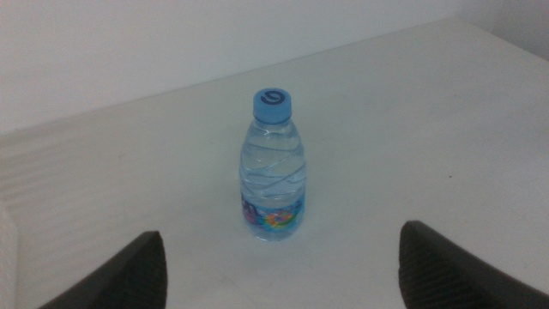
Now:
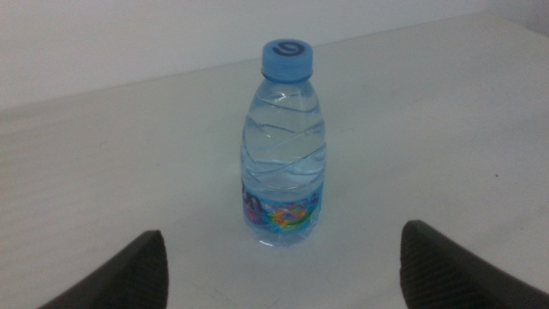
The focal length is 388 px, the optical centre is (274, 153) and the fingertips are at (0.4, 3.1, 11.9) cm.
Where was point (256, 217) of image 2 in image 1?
[252, 219]
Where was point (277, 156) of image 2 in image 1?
[267, 176]
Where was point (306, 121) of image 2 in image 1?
[289, 150]
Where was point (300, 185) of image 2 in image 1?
[286, 196]
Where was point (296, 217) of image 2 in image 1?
[284, 219]
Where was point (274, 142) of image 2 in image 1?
[264, 165]
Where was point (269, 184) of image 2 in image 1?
[263, 196]
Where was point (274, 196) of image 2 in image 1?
[266, 205]
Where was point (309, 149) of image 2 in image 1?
[292, 169]
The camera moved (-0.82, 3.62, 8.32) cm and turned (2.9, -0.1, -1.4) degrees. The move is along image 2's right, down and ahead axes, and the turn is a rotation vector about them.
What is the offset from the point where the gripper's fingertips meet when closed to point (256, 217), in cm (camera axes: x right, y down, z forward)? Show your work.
Same point in image 1: (252, 219)
Lens distortion: small
Corrected for the turn = (252, 219) rotated by (-2.9, 0.1, 1.4) degrees = (251, 239)
Shift in y = 239 − 217 = 22 px
Pixels from centre = 239 − 153 = 86 px
Depth = (focal length × move down − pixels from centre × move ahead) / shift = (388 × 3.62 − 86 × 8.32) / 22 = (1404.56 − 715.52) / 22 = 689.04 / 22 = 31.3 cm
Right of the camera = (x − centre x) × depth / focal length = (256 − 274) × 31.3 / 388 = -1.5 cm
Down from the camera = (y − centre y) × depth / focal length = (217 − 153) × 31.3 / 388 = 5.2 cm
Offset = (right, down, depth) − fingertips = (-1.5, 5.2, 31.3) − (0.4, 3.1, 11.9) = (-1.9, 2.1, 19.4) cm
Between the fingers? no
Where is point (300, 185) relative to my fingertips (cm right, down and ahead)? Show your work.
Same point in image 1: (286, 196)
Lens distortion: small
Corrected for the turn = (286, 196) rotated by (-2.9, 0.1, 1.4) degrees = (285, 216)
Shift in y = 216 − 185 = 31 px
Pixels from centre = 216 − 153 = 63 px
Depth = (focal length × move down − pixels from centre × move ahead) / shift = (388 × 3.62 − 63 × 8.32) / 31 = (1404.56 − 524.16) / 31 = 880.4 / 31 = 28.4 cm
Right of the camera = (x − centre x) × depth / focal length = (300 − 274) × 28.4 / 388 = 1.9 cm
Down from the camera = (y − centre y) × depth / focal length = (185 − 153) × 28.4 / 388 = 2.3 cm
Offset = (right, down, depth) − fingertips = (1.9, 2.3, 28.4) − (0.4, 3.1, 11.9) = (1.5, -0.8, 16.5) cm
Between the fingers? no
